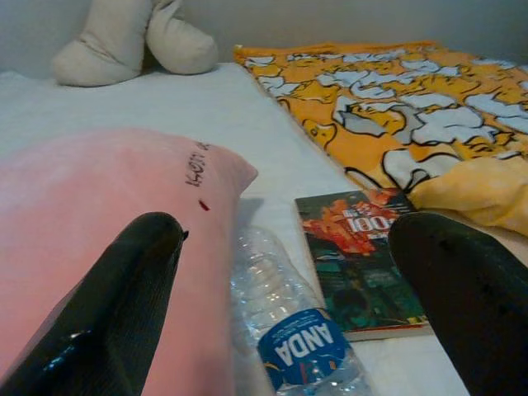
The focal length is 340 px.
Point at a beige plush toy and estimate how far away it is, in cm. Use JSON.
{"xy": [105, 55], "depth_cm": 93.4}
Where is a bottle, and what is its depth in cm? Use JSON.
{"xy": [307, 355], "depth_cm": 21.8}
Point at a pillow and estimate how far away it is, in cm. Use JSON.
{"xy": [72, 190], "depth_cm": 20.3}
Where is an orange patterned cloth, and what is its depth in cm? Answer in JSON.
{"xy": [406, 115], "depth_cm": 63.9}
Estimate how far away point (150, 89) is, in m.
0.89
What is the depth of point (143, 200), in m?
0.21
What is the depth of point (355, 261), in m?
0.33
